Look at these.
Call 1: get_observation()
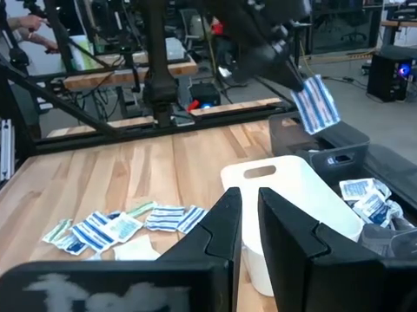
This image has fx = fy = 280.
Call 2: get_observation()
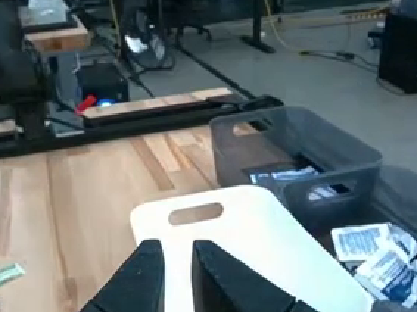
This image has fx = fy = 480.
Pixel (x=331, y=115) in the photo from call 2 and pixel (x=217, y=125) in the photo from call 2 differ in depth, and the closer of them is pixel (x=217, y=125) in the photo from call 2.
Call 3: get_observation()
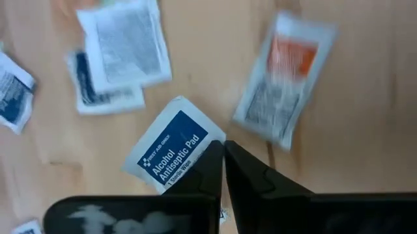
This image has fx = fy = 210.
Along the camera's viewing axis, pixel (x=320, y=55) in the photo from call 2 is 426.4 cm out.
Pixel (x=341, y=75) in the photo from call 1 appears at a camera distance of 401.7 cm.
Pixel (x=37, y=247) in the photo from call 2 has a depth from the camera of 51.8 cm.
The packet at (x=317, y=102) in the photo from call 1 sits 40.0 cm from the camera.
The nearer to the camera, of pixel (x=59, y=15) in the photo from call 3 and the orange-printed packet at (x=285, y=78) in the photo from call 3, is the orange-printed packet at (x=285, y=78) in the photo from call 3.
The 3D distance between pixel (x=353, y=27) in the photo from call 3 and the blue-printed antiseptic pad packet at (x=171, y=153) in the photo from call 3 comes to 11.2 cm.
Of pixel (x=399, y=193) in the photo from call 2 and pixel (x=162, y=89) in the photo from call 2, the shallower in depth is pixel (x=399, y=193) in the photo from call 2.
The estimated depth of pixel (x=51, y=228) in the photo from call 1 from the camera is 49.3 cm.
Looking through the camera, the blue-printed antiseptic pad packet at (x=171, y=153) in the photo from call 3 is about 12.4 cm away.
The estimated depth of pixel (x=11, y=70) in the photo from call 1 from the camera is 68.8 cm.
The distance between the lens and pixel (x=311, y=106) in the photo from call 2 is 318.5 cm.
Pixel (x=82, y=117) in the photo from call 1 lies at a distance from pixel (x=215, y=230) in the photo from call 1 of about 78.5 cm.
